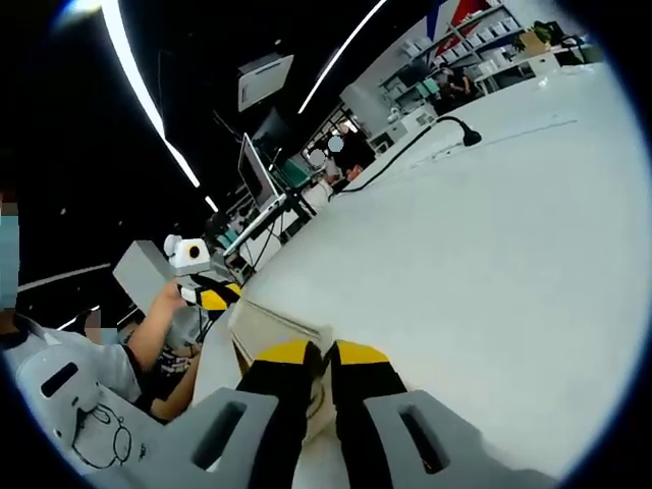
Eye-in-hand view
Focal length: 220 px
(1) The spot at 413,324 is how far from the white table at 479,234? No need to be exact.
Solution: Approx. 9 centimetres
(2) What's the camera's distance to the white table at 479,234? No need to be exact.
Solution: Approx. 14 centimetres
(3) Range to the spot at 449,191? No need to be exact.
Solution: Approx. 22 centimetres
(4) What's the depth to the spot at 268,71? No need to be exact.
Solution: Approx. 225 centimetres
